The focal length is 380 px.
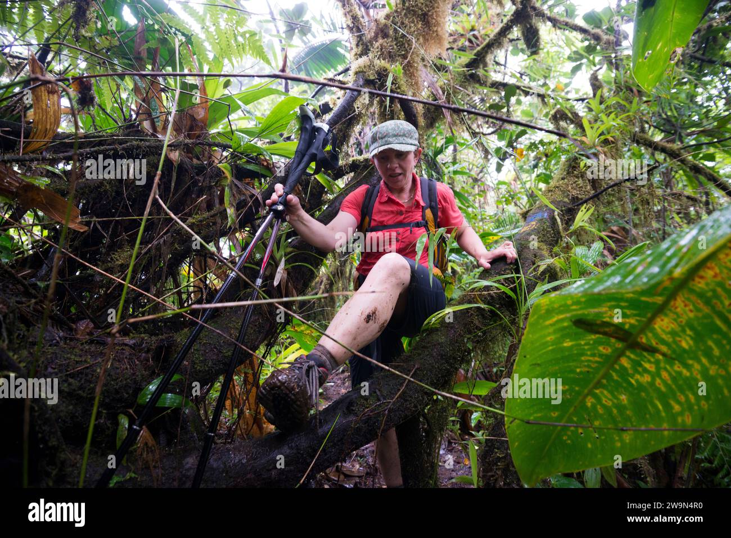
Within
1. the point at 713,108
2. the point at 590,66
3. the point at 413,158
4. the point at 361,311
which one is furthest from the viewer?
the point at 590,66

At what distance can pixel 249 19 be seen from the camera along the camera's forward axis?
2.04m

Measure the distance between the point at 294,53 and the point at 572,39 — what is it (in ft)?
9.99

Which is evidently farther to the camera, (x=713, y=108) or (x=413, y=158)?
(x=713, y=108)

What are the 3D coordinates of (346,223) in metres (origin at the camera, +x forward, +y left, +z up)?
(1.89, 0.10, 0.23)

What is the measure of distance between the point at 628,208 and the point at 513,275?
5.19 feet

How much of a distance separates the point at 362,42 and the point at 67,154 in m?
1.98

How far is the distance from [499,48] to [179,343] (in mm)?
3184

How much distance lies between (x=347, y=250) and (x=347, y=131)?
82 centimetres

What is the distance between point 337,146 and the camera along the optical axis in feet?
7.66

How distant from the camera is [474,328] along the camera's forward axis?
1.62m

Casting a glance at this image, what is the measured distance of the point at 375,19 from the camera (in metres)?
2.59

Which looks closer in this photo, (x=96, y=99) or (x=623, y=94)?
(x=96, y=99)

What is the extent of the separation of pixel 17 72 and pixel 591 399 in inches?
84.4

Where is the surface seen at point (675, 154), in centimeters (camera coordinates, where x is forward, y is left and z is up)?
(248, -205, 76)

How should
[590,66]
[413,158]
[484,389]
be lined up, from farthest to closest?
[590,66] → [413,158] → [484,389]

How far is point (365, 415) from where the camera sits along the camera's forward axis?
1.30 m

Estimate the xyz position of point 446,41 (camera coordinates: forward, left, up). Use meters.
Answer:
(2.77, -0.60, 1.67)

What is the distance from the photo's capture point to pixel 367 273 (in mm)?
1887

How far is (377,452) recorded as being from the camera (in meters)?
1.79

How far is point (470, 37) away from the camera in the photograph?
3.46m

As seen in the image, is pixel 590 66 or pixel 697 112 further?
pixel 590 66

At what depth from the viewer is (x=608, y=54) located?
9.68 ft
